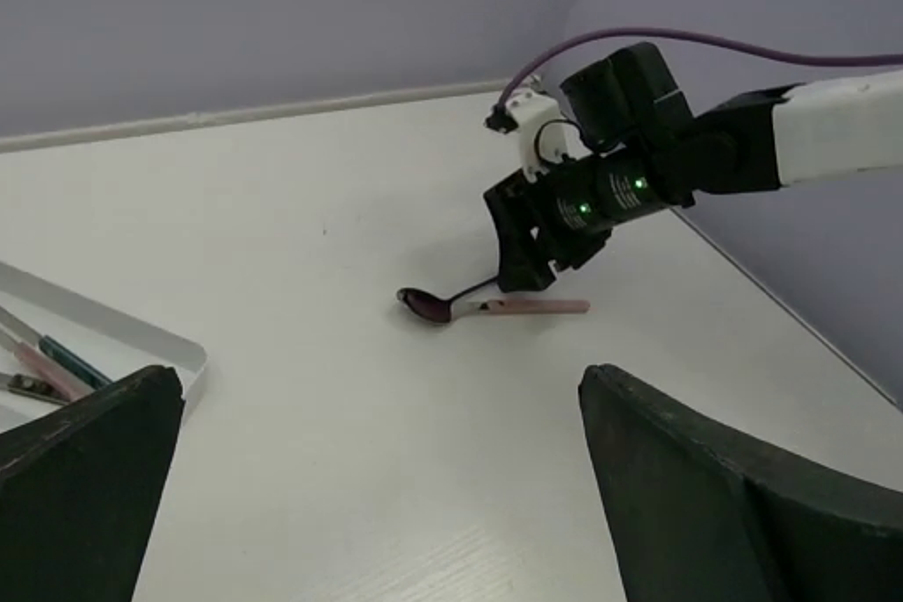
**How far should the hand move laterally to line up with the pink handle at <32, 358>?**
25.9 centimeters to the left.

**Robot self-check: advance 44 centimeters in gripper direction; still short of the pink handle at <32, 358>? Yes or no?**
No.

